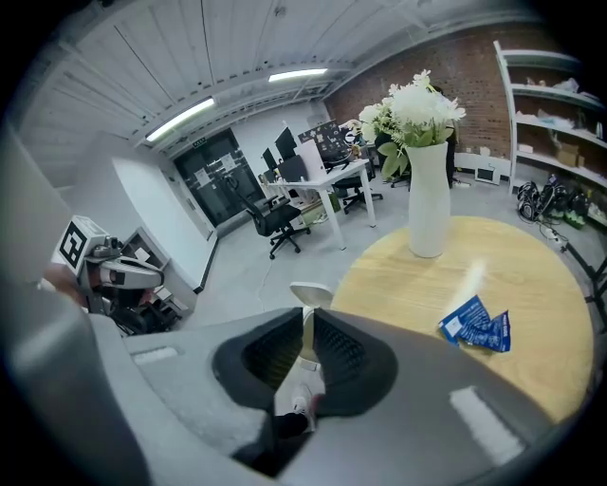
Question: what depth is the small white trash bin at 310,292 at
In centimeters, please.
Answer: About 51.2 centimeters from the camera.

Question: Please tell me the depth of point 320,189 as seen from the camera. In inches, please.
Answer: 45.4 inches, roughly.

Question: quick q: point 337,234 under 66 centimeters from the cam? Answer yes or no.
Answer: No

